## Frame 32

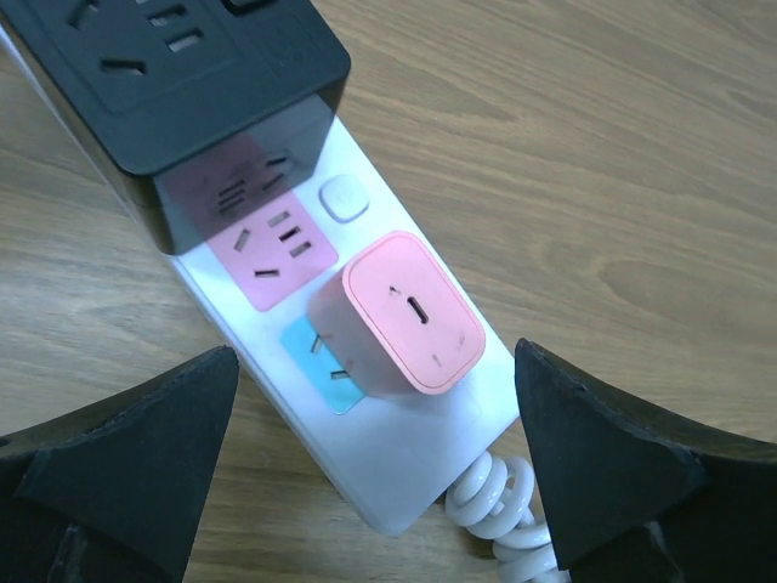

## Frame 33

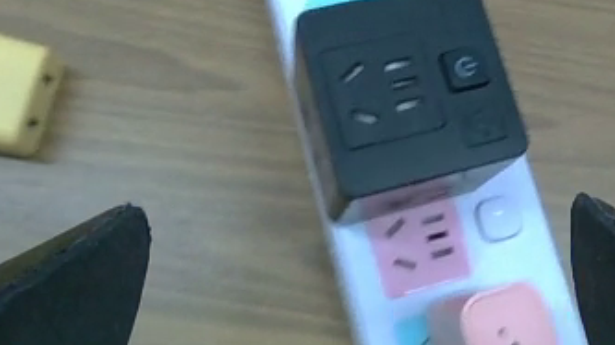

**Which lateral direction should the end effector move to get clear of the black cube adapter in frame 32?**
right

